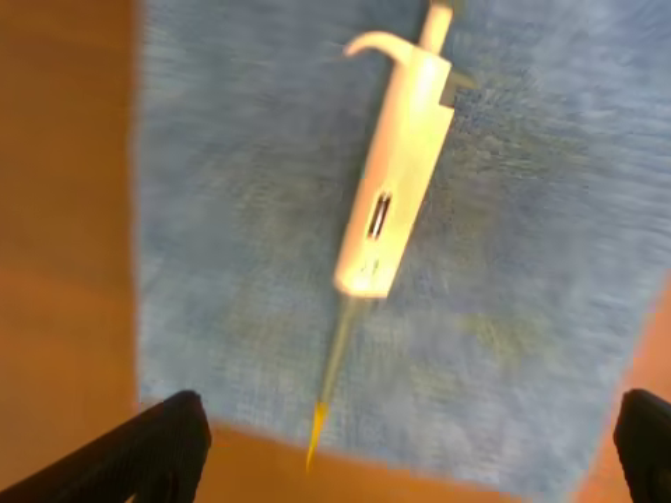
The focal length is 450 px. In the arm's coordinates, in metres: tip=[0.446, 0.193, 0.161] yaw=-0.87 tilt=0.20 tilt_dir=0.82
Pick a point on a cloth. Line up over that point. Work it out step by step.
Cloth: pixel (597, 125)
Going straight down, the gripper lands at: (427, 238)
Offset right in the image ≈ 0.086 m
Offset up in the image ≈ 0.061 m
Image right, in the arm's axes = (cos(yaw), sin(yaw)) = (cos(-0.87), sin(-0.87)) = (0.645, -0.764)
Image up, in the arm's axes = (-sin(yaw), cos(yaw)) = (0.764, 0.645)
Move = offset right * image right + offset up * image up = 0.086 * (0.645, -0.764) + 0.061 * (0.764, 0.645) = (0.102, -0.026) m
Goal = tip + move = (0.446, 0.193) + (0.102, -0.026) = (0.548, 0.167) m
Distance to move = sqrt(0.102^2 + (-0.026)^2) = 0.105 m
Lined up before the move (within 0.02 m)? 0.105 >= 0.02, so no
